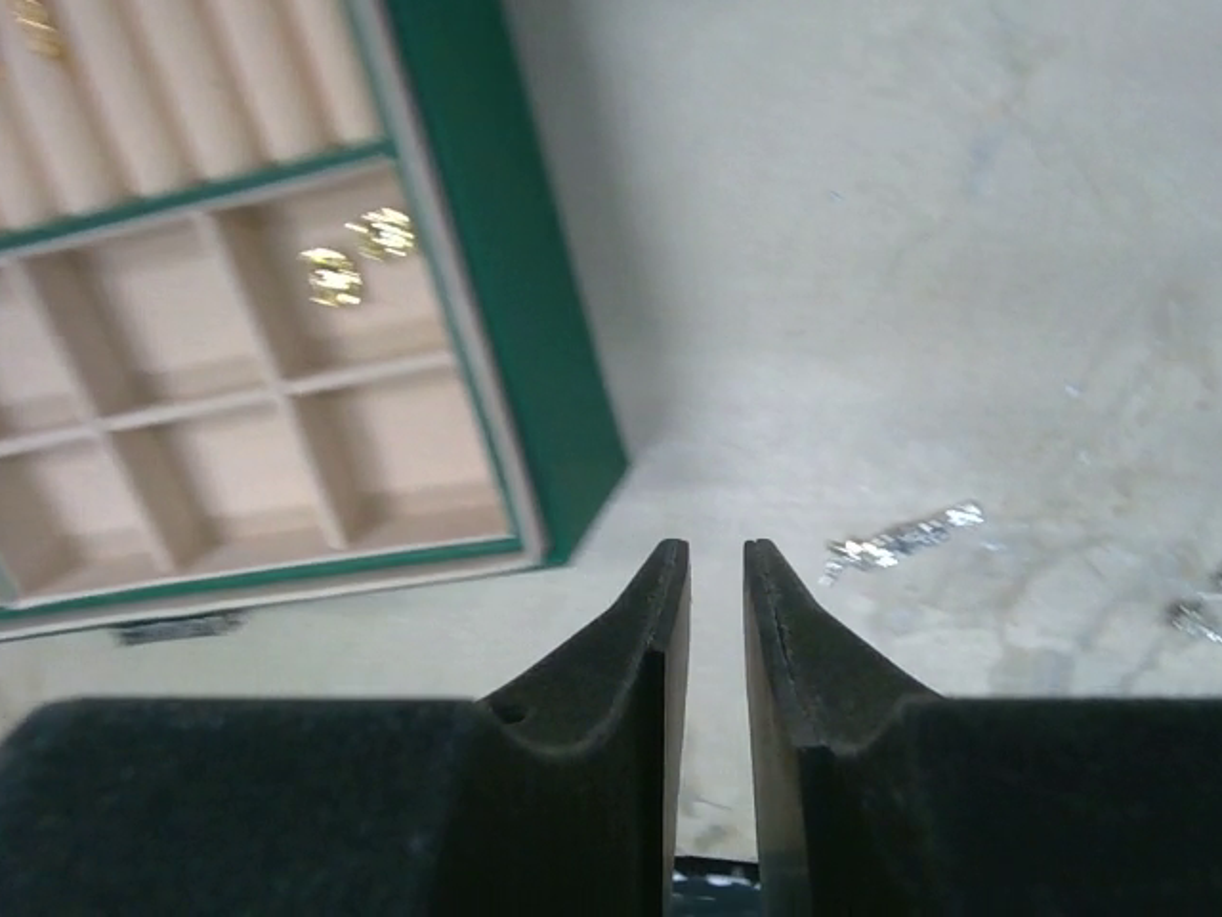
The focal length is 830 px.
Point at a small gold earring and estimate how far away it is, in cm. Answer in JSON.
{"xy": [335, 276], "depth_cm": 18.3}
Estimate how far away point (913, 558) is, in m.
0.240
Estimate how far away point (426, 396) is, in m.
0.193
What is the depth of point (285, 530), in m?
0.211
